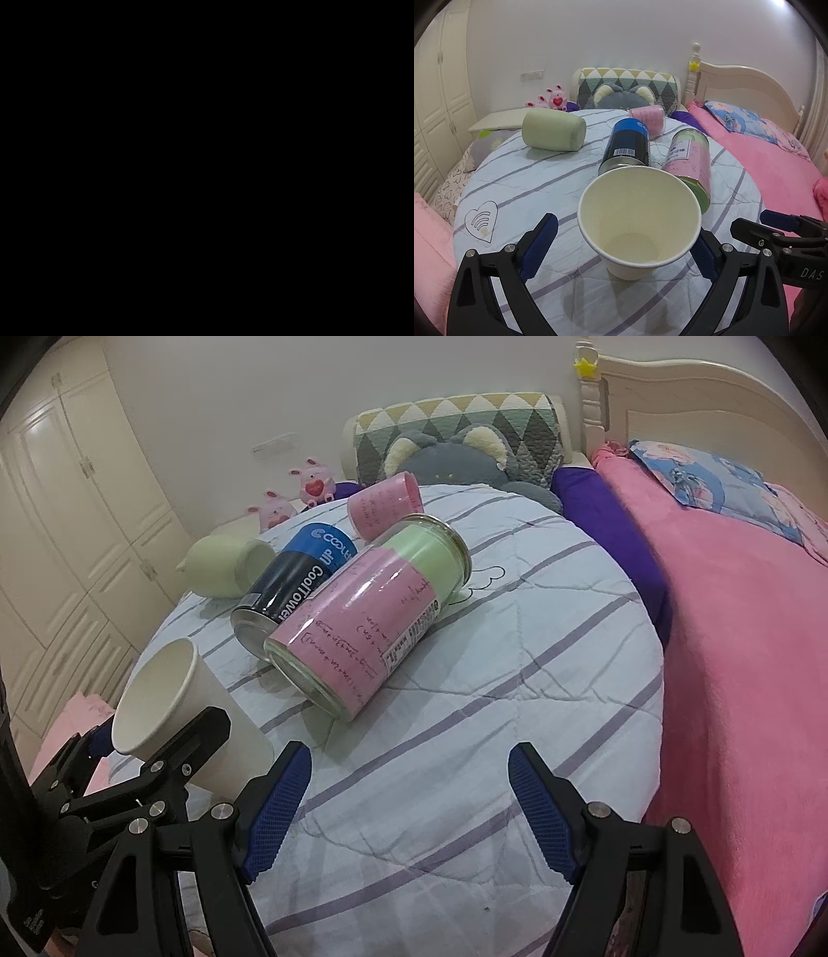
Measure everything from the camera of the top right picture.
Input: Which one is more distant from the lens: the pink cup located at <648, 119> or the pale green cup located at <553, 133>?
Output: The pink cup
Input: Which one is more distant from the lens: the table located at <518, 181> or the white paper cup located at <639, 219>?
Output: The table
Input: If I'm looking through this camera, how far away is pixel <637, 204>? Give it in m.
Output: Approximately 0.128 metres
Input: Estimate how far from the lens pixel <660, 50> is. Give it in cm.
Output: Approximately 87.5 centimetres
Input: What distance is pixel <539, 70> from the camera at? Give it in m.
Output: Approximately 1.011 metres
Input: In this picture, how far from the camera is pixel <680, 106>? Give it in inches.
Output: Approximately 38.0 inches
